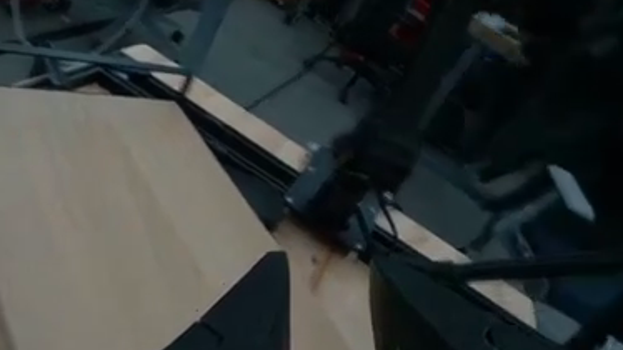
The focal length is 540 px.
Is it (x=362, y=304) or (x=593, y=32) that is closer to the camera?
(x=593, y=32)

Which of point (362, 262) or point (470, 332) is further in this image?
point (362, 262)

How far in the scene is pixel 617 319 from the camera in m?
0.674

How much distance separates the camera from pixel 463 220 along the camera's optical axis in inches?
111.47

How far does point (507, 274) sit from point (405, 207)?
6.583 feet

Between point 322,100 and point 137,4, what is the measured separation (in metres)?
1.362

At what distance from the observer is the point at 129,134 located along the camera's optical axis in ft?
1.360

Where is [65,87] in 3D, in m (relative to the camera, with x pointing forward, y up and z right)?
(0.657, 0.109, -0.306)

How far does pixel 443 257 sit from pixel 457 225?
78.51 inches

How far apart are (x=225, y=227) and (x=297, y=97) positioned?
2951mm

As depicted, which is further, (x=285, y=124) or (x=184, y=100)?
(x=285, y=124)

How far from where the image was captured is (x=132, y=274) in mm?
307

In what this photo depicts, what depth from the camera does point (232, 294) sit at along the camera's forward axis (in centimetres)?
8.4

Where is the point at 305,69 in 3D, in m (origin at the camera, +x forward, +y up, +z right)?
(3.717, 0.721, -0.045)

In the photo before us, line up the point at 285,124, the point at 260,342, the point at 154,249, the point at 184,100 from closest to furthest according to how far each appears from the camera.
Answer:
1. the point at 260,342
2. the point at 154,249
3. the point at 184,100
4. the point at 285,124

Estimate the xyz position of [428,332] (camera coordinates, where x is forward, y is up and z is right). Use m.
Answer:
(0.075, -0.022, 0.016)

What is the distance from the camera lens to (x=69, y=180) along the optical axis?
0.342m

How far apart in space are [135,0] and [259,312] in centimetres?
262.2

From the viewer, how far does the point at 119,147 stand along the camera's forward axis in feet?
1.298

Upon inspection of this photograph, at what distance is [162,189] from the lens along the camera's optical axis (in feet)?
1.254

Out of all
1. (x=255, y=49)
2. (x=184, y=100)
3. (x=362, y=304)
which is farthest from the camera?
(x=255, y=49)

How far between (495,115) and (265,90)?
278.0cm

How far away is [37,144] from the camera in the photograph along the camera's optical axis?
35.2cm
